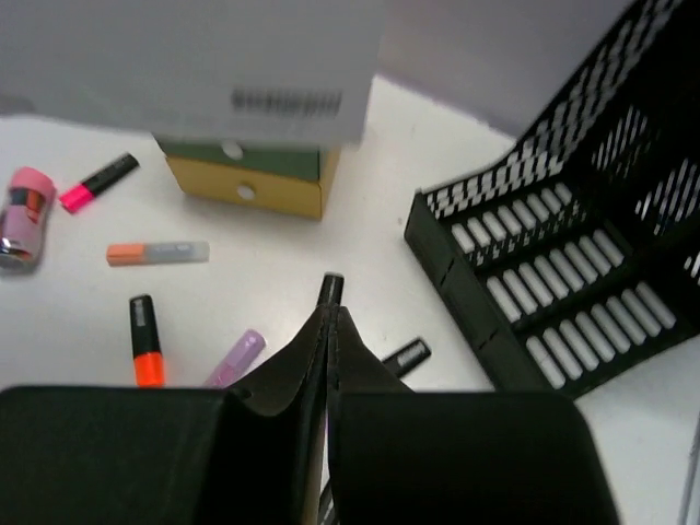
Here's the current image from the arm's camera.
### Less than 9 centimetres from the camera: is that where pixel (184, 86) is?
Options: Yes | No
No

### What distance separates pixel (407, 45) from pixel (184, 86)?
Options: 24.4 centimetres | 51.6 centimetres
51.6 centimetres

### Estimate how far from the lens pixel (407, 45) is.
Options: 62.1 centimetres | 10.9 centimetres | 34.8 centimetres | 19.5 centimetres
62.1 centimetres

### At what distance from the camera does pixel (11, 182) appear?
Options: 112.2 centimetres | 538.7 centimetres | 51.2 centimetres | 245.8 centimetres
51.2 centimetres

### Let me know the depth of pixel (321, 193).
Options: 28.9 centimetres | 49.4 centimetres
49.4 centimetres

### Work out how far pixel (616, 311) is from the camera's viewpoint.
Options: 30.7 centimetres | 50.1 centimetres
50.1 centimetres

